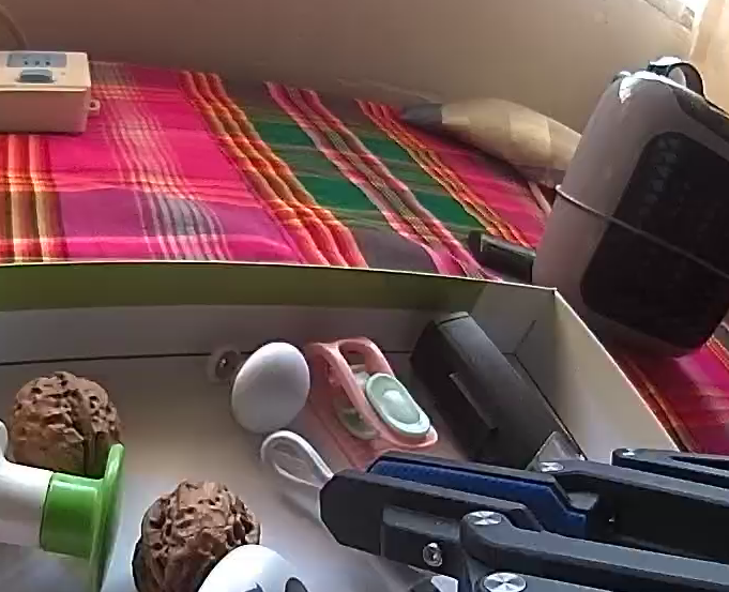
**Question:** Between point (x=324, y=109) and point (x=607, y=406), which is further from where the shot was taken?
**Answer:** point (x=324, y=109)

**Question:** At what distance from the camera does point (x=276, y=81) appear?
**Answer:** 0.515 meters

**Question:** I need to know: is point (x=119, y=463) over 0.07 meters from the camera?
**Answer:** yep

